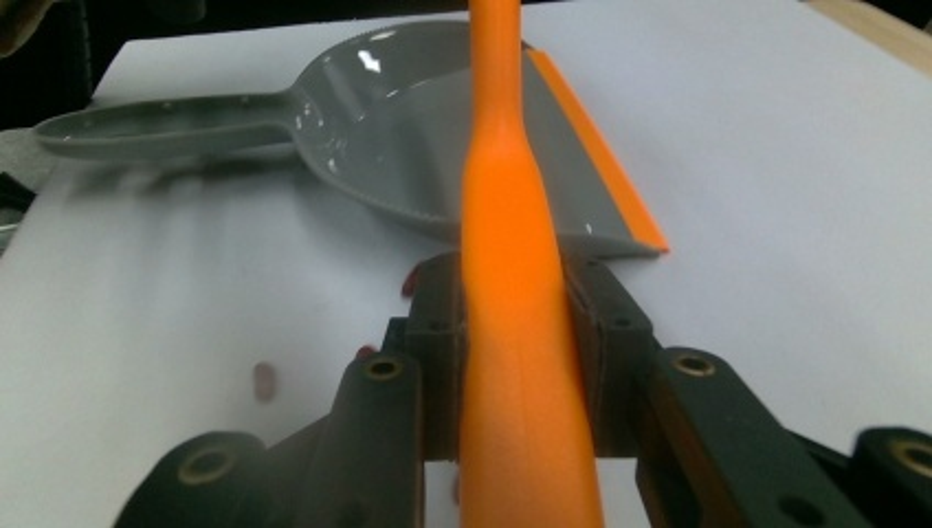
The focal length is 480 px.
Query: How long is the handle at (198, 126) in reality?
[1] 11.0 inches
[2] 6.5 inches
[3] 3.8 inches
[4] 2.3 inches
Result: 3
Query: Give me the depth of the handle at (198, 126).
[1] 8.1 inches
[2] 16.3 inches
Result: 1
